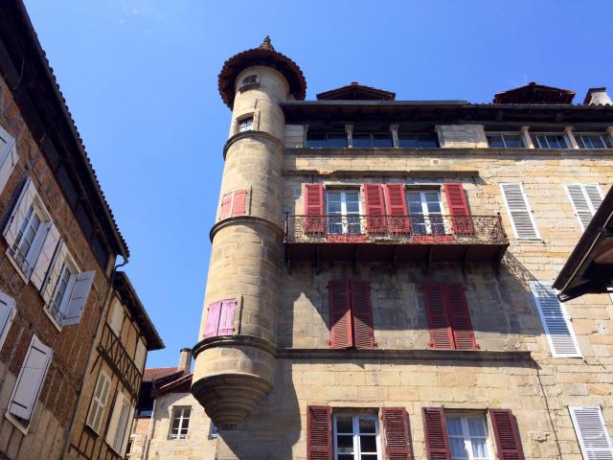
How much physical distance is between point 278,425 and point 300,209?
6016 millimetres

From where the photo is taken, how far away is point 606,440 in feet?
35.7

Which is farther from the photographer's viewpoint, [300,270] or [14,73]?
[300,270]

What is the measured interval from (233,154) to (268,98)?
9.43 feet

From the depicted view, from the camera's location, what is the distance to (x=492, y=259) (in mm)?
13734

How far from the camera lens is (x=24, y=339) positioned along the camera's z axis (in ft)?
36.1

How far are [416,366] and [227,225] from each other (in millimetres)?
5800

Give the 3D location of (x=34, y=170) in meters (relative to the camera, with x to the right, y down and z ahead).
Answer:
(-5.76, -1.27, 11.62)

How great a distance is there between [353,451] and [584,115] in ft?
44.2

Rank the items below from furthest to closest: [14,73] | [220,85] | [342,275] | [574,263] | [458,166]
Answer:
[220,85] → [458,166] → [342,275] → [14,73] → [574,263]

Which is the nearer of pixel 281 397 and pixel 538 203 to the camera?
pixel 281 397

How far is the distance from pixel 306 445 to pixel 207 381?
244cm

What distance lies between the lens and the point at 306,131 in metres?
17.8

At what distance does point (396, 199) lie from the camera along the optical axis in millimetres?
15047

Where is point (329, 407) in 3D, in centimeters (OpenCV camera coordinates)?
(48, 366, 1129)

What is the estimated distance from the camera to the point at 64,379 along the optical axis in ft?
42.1

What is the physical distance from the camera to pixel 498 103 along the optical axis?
59.4 feet

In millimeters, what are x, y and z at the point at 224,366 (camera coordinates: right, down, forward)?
(-1726, 2877, 11547)

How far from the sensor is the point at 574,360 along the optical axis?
479 inches

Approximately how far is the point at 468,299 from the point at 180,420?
16.9m

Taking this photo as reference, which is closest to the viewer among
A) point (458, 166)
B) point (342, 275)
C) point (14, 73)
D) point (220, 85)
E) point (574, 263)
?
point (574, 263)

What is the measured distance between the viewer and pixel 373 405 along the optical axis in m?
11.3

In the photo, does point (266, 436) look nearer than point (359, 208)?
Yes
